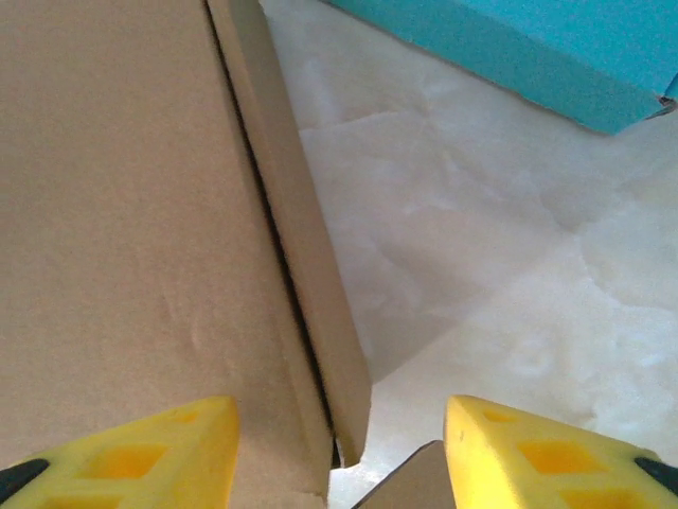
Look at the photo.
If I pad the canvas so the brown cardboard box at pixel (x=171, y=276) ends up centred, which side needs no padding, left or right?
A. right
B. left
A. right
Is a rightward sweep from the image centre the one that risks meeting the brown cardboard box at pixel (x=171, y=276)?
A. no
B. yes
A. no
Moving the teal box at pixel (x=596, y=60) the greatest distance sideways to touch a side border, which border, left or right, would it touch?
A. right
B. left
B. left
